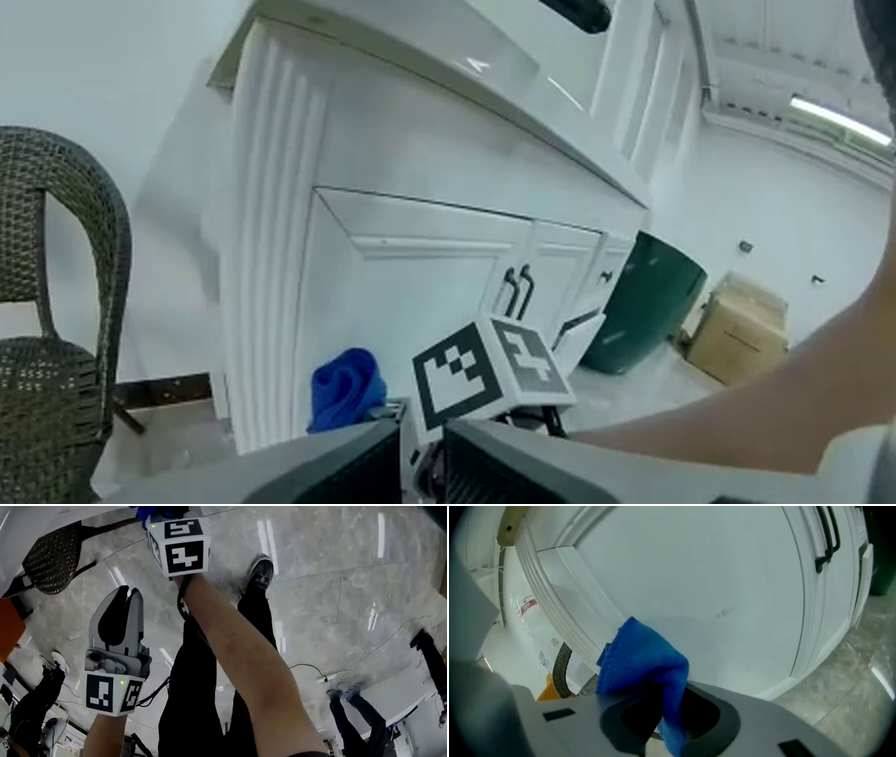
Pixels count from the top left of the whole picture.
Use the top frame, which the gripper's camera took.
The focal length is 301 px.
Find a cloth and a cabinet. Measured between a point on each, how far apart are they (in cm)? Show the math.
Cloth: at (344, 387), depth ≈ 25.2 cm
Cabinet: at (370, 270), depth ≈ 25.3 cm
Offset across the image ≈ 10.5 cm
Depth offset = 25.3 - 25.2 = 0.1 cm
Straight-line distance = √(offset across the image² + depth offset²) = √(10.5² + 0.1²) = 10.5 cm
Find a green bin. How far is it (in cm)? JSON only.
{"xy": [653, 296], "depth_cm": 102.3}
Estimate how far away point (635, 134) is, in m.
2.161
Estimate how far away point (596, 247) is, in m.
0.605
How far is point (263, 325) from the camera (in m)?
0.208
